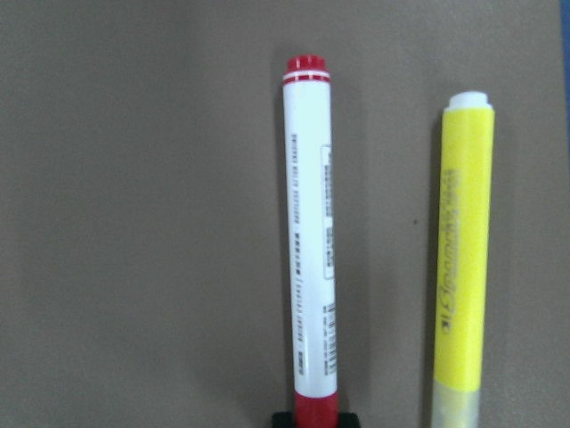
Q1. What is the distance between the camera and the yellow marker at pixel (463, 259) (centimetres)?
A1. 13.5

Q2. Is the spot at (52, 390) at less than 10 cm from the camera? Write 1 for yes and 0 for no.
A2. 0

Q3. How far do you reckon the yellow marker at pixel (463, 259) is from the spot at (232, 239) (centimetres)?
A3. 8.0

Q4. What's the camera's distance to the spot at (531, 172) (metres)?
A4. 0.143

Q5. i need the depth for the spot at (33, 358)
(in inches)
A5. 6.4

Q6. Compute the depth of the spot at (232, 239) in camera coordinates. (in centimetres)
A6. 15.3

